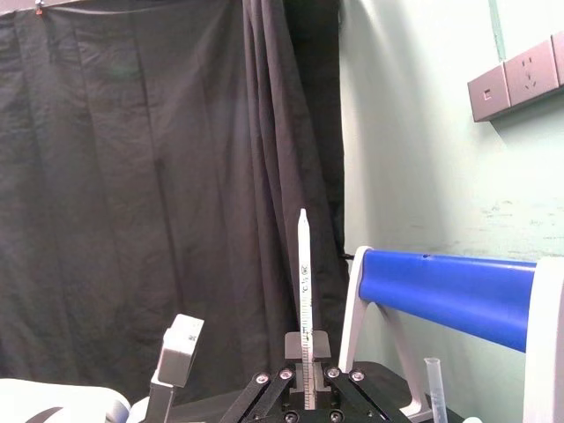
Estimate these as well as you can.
what depth is point (165, 159) at

1.171 m.

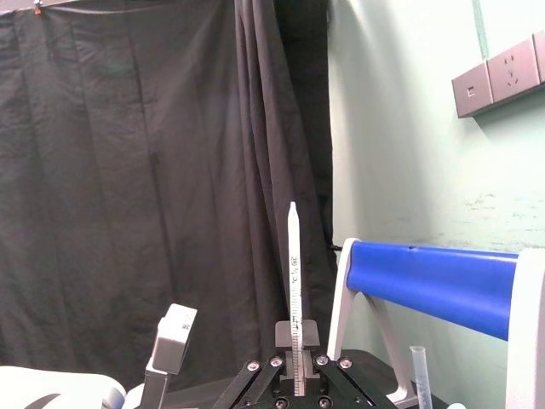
what depth is point (256, 267) at

1.020 m.

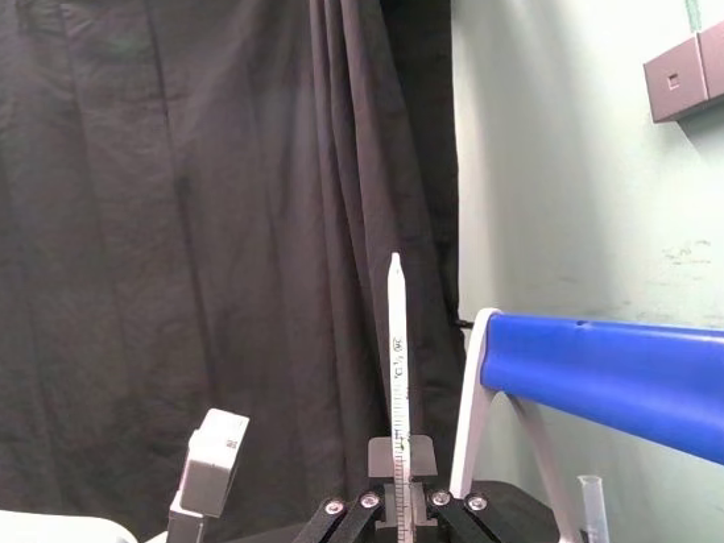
what depth is point (569, 158) at

0.942 m.

